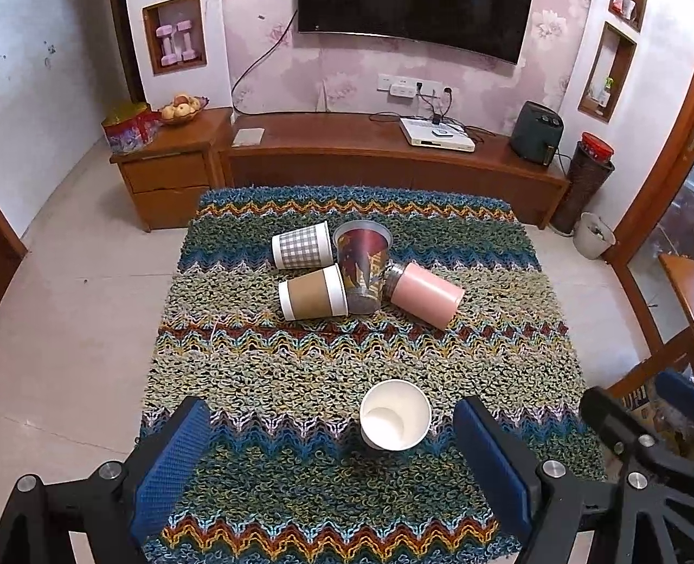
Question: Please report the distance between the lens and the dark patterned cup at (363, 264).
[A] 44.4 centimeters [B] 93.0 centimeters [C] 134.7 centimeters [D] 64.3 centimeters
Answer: [A] 44.4 centimeters

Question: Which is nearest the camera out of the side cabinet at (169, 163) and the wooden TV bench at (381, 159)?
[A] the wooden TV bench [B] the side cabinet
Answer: [B] the side cabinet

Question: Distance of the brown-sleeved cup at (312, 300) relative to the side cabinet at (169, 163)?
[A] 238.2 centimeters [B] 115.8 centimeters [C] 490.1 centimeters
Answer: [B] 115.8 centimeters

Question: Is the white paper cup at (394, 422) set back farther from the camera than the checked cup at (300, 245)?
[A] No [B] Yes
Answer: [A] No

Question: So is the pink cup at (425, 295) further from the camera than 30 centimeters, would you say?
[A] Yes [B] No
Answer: [A] Yes

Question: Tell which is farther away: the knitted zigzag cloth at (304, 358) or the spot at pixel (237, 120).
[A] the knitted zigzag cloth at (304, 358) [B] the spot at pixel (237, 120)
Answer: [B] the spot at pixel (237, 120)

